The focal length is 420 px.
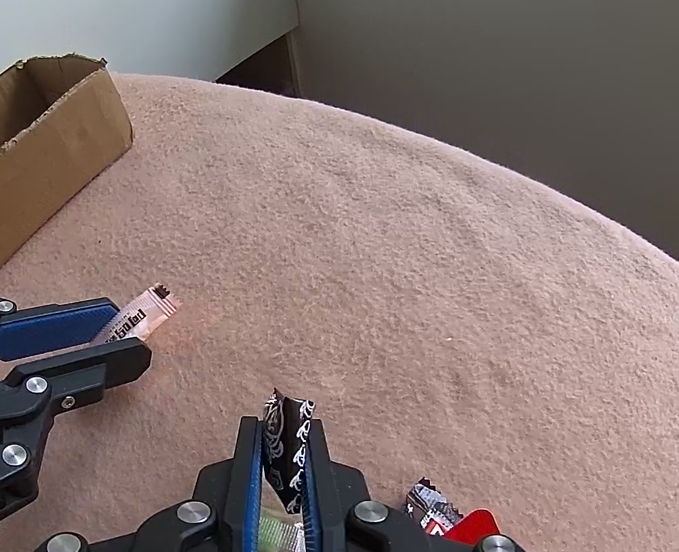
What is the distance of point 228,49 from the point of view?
541 millimetres

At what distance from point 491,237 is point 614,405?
3.69 inches

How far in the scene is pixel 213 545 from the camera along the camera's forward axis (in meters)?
0.063

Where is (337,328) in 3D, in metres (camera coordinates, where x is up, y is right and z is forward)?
(-0.020, -0.001, 0.163)

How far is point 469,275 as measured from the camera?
0.578 ft

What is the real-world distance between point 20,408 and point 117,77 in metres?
0.330

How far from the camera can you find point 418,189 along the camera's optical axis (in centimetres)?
20.6

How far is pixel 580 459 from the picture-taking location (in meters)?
0.129

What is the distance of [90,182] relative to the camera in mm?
227

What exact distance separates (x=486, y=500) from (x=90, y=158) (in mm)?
269

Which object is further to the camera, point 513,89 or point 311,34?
point 311,34

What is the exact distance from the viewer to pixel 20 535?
0.349 feet

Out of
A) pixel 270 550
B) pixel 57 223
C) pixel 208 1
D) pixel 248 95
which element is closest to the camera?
pixel 270 550

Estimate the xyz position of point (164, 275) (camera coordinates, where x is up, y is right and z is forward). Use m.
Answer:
(0.001, -0.080, 0.180)

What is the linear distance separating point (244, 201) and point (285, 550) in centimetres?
15.9

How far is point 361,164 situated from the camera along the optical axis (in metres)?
0.218

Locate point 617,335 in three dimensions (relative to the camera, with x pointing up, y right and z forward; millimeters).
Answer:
(-22, 127, 158)

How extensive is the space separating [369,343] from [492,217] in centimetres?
9.2

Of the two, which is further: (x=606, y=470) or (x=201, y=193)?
(x=201, y=193)

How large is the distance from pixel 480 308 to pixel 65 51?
44.7cm

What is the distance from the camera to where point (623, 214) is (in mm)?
584

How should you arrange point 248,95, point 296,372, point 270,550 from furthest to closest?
point 248,95 → point 296,372 → point 270,550

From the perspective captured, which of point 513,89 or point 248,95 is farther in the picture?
point 513,89
